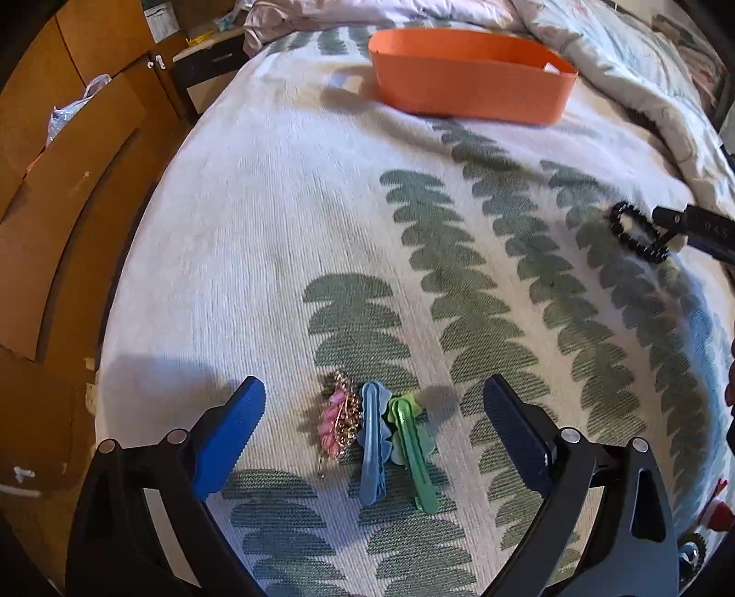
The point at column 582, row 139 appears at a camera distance of 7.7 inches.
How much farther the point at column 232, row 172 is than the point at column 570, row 278 from the camera: 1.7 inches.
By my estimate, the point at column 374, row 114 is 8.2 inches from the camera.
